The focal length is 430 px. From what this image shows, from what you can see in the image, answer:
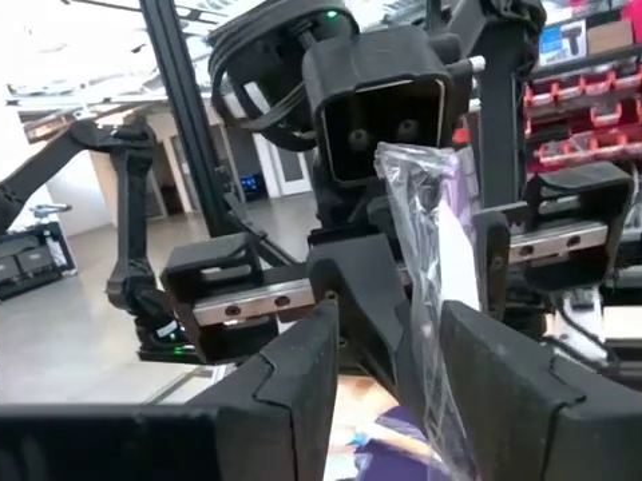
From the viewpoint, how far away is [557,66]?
177.2 centimetres

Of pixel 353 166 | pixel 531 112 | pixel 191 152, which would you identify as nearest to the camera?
pixel 353 166

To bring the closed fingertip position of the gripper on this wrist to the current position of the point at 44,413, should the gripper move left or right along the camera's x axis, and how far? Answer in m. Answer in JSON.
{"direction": "left", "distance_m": 0.040}

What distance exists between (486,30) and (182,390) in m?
2.45

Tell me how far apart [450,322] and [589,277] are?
4.92 inches

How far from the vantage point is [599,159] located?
1.75 meters

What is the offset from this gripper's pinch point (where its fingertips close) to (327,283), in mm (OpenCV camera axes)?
(-15, -4, 49)

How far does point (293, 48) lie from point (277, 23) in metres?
0.01

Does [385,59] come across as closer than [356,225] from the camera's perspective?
Yes

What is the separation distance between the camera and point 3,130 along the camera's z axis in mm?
4767

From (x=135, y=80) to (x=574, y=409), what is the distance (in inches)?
234.17

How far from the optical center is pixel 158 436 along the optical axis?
0.04m

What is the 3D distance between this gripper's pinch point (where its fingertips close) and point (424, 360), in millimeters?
21

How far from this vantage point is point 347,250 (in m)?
0.15

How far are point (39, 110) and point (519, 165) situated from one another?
5841 mm

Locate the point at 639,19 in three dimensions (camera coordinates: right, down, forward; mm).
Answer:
(1213, -842, 1574)

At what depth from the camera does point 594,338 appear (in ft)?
1.48

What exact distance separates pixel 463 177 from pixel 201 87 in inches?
22.19

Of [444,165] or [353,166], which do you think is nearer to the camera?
[444,165]

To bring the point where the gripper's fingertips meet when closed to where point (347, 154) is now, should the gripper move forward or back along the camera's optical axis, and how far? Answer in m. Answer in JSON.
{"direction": "forward", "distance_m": 0.059}

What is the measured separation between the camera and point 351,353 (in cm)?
16.7

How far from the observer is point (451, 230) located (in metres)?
0.11

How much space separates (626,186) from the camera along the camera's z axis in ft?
0.52

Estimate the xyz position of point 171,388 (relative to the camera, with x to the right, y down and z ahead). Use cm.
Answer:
(-84.1, 83.9, 250.5)

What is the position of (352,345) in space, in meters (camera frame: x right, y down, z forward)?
(0.012, 0.040, 0.163)

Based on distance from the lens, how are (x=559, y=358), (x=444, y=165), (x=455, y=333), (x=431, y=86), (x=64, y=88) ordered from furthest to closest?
(x=64, y=88)
(x=431, y=86)
(x=444, y=165)
(x=455, y=333)
(x=559, y=358)
